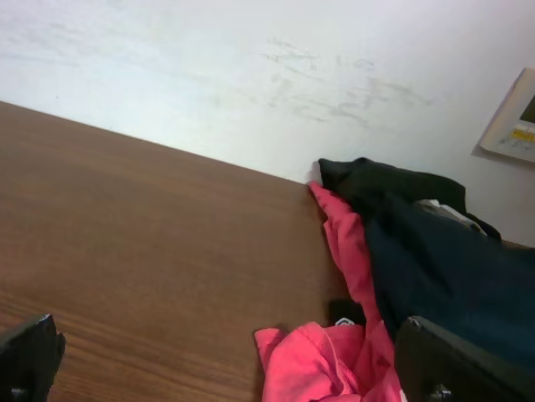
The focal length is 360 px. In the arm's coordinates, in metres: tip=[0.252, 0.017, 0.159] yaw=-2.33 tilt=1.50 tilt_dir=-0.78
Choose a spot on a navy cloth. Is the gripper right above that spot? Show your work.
Navy cloth: pixel (503, 295)
Spot straight below the gripper: below the image
Error right in the image ≈ 0.268 m
Error up in the image ≈ 0.171 m
Image right, in the arm's axes = (cos(yaw), sin(yaw)) = (cos(-2.33), sin(-2.33)) = (-0.688, -0.725)
Image up, in the arm's axes = (-sin(yaw), cos(yaw)) = (0.725, -0.688)
Move = error right · image right + error up · image up = 0.268 · (-0.688, -0.725) + 0.171 · (0.725, -0.688) = (-0.060, -0.312) m
Goal = tip + move = (0.252, 0.017) + (-0.060, -0.312) = (0.192, -0.295) m
Length of the move = √((-0.060)² + (-0.312)²) = 0.318 m
Lined up (within 0.02 m)? 0.318 ≥ 0.02, so no
